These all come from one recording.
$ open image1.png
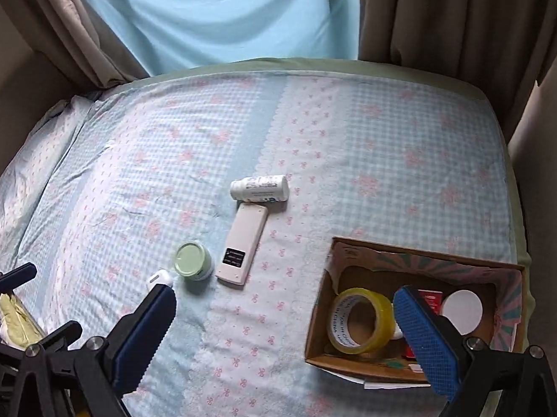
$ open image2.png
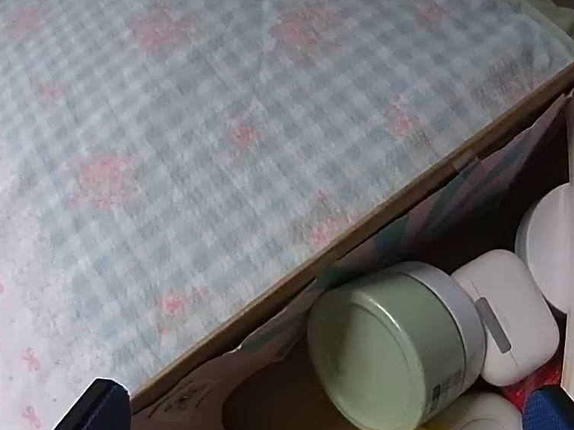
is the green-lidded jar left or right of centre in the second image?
right
